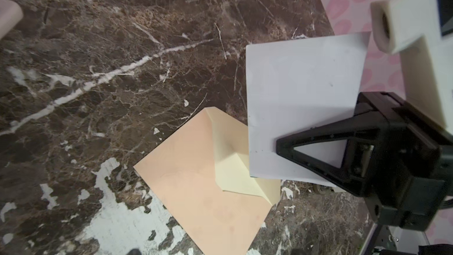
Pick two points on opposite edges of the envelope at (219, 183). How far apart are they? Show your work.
Real size ≈ 15.9 cm
Endpoints: (176, 131), (258, 230)
Size in the image = √((258 - 176)² + (230 - 131)²) = 129 px
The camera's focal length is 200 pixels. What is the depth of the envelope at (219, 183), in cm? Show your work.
Distance from the camera = focal length · real size / size in the image = 200 · 15.9 / 129 = 24.7 cm
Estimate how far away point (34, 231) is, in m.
0.150
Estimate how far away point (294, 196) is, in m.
0.312
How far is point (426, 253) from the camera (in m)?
0.325
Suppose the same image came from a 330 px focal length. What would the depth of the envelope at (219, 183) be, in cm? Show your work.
Distance from the camera = focal length · real size / size in the image = 330 · 15.9 / 129 = 40.7 cm
